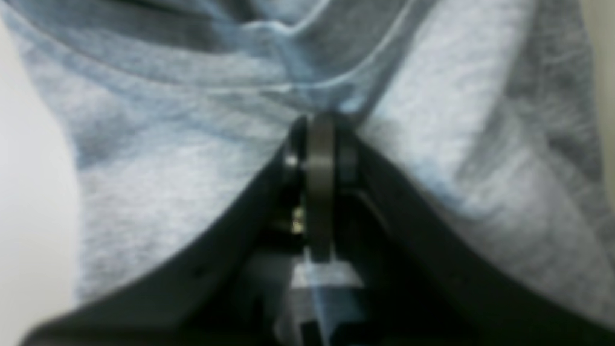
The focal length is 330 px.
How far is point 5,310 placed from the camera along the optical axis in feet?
0.502

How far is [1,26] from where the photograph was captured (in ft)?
0.401

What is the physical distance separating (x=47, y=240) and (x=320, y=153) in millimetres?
126

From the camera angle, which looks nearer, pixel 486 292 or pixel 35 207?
pixel 486 292

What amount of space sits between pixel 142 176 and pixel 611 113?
15.8 centimetres

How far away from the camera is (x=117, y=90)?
0.380 feet

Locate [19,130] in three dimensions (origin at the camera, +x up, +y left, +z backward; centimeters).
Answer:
(1.7, 11.0, -13.2)

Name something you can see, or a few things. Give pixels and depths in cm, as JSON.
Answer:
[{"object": "grey cloth", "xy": [153, 195], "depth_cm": 12.5}]

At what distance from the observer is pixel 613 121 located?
0.096 m

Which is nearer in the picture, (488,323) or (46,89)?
(488,323)

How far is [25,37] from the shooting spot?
11.9 centimetres

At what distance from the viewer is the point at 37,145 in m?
0.133

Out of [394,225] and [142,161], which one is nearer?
[394,225]

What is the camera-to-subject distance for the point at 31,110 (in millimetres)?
129

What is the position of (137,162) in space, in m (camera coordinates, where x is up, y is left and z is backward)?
(0.004, 0.061, -0.123)

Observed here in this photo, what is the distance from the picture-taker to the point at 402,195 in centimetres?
7.9

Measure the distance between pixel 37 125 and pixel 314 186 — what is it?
0.114m

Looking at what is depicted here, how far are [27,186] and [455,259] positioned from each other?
15.8 centimetres
